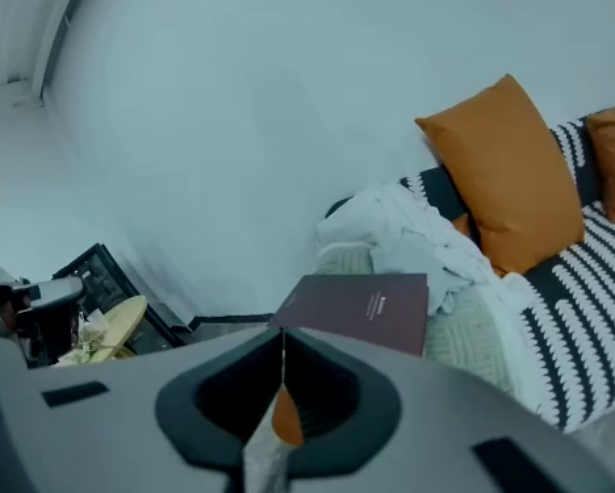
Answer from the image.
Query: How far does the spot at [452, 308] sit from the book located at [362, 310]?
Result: The distance is about 23.9 centimetres.
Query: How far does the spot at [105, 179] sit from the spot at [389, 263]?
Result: The distance is about 168.4 centimetres.
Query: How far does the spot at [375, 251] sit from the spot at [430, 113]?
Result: The distance is about 46.5 centimetres.
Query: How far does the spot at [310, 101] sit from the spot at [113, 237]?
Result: The distance is about 186.4 centimetres.
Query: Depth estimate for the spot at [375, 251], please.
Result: I'd say 41.7 centimetres.
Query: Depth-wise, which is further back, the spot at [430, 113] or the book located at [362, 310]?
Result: The spot at [430, 113], by depth.
